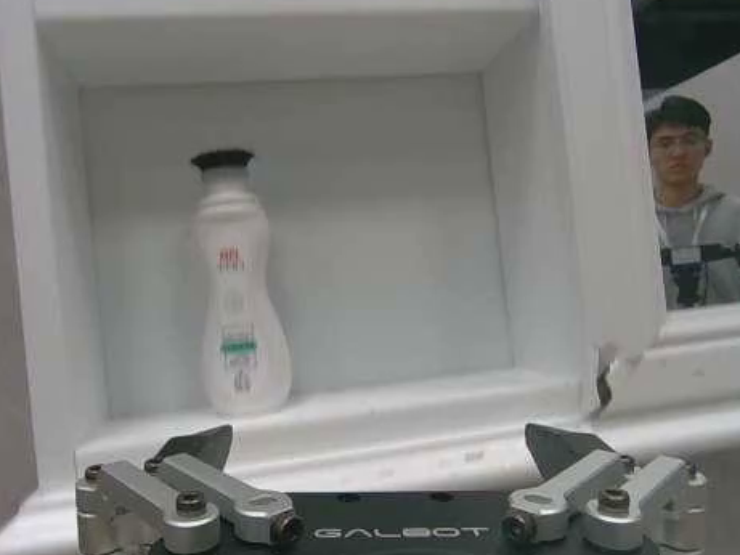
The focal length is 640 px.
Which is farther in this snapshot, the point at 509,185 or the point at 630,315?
the point at 509,185

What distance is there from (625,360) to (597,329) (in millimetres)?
21

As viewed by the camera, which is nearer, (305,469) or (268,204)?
(305,469)

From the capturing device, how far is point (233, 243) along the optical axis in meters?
0.34

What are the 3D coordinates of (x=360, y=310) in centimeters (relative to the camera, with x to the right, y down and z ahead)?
(-0.6, 2.2, 42.1)

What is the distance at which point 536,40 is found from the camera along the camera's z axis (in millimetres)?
360

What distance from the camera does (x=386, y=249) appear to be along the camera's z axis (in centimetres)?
42.8

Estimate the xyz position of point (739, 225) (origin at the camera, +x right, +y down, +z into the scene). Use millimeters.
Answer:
(247, -35, 431)

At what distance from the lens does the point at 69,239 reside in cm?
32.8

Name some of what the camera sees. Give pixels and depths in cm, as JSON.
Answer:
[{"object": "dark cap", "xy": [223, 159], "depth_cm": 35.1}]

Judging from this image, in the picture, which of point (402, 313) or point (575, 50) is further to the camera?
point (402, 313)

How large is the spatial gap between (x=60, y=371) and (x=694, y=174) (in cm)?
40.1

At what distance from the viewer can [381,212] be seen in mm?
429

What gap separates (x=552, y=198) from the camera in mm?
357

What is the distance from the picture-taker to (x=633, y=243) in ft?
1.11

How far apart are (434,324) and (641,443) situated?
0.501ft

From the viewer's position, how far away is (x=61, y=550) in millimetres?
259

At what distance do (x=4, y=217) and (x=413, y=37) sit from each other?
0.877ft
